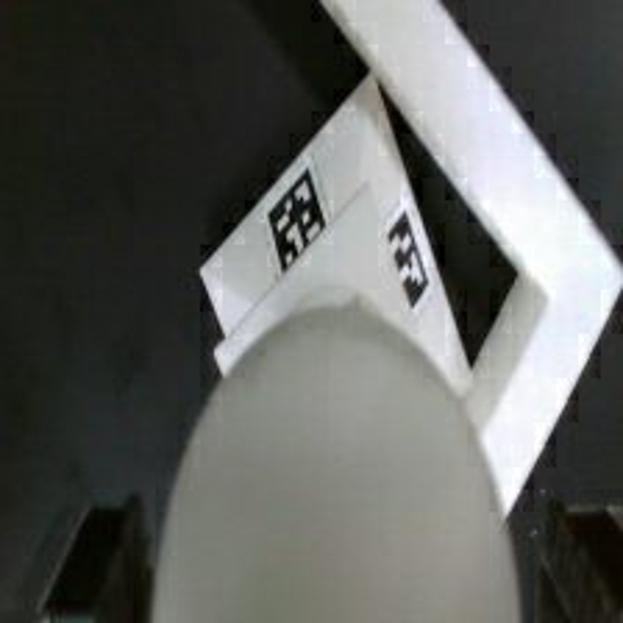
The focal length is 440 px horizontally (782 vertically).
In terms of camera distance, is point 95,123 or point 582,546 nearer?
point 582,546

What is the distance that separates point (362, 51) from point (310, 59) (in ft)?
0.087

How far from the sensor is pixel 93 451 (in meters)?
0.210

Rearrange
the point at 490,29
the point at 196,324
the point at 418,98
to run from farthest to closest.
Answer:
the point at 196,324
the point at 490,29
the point at 418,98

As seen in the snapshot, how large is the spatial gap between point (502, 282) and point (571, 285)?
0.032 m

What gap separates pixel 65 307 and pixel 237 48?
0.341ft

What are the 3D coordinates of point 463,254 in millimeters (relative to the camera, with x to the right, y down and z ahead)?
(63, -13, 189)

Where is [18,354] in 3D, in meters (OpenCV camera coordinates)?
(-0.140, 0.013, 0.206)

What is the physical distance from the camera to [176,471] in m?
0.209

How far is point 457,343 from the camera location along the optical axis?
180 millimetres

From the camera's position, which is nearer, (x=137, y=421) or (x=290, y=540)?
(x=290, y=540)

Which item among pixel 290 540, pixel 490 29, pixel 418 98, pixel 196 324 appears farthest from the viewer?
pixel 196 324

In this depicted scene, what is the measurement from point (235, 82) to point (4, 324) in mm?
127

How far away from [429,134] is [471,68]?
0.71 inches

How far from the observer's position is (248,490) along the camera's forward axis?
0.234ft

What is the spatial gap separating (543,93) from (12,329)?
24.2 centimetres

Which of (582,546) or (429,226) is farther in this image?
(429,226)

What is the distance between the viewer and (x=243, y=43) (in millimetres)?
184

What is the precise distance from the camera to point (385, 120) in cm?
17.3

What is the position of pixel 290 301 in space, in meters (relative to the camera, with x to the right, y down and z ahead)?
(-0.008, -0.001, 0.131)

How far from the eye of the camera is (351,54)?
18.2cm

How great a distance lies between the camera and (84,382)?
0.206 meters

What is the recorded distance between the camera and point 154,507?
0.695ft
